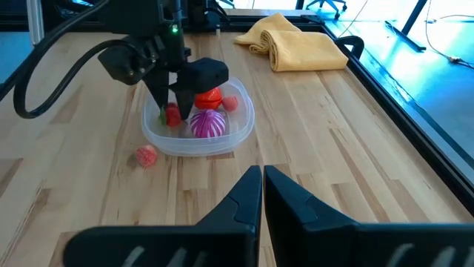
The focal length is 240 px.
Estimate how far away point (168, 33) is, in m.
0.268
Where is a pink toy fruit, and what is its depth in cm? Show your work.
Position in the image: (146, 156)
Opposite edges: (141, 146), (151, 165)
Apparent size = sqrt((151 - 141)^2 + (165 - 146)^2) = 21 px
True size ≈ 3.2 cm
Depth = focal length * true size / apparent size = 240 * 3.2 / 21 = 36.6 cm
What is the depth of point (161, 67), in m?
0.303
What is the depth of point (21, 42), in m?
0.574
